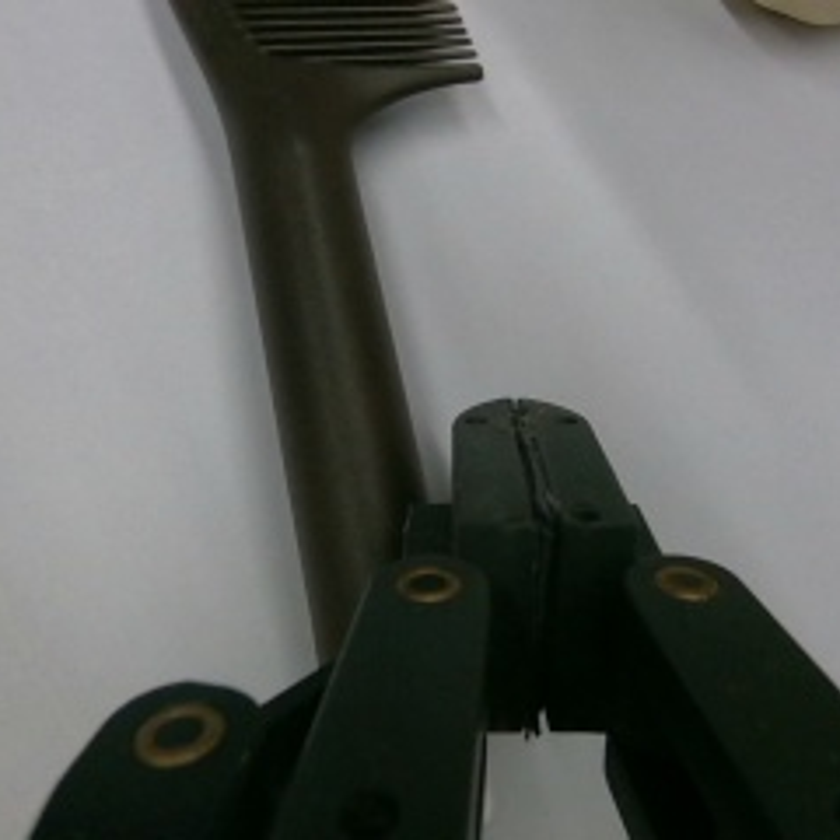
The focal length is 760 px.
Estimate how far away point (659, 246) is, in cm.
13.7
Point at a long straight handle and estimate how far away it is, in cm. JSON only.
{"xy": [351, 456], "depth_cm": 8.7}
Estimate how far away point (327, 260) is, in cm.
9.6
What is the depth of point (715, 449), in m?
0.128
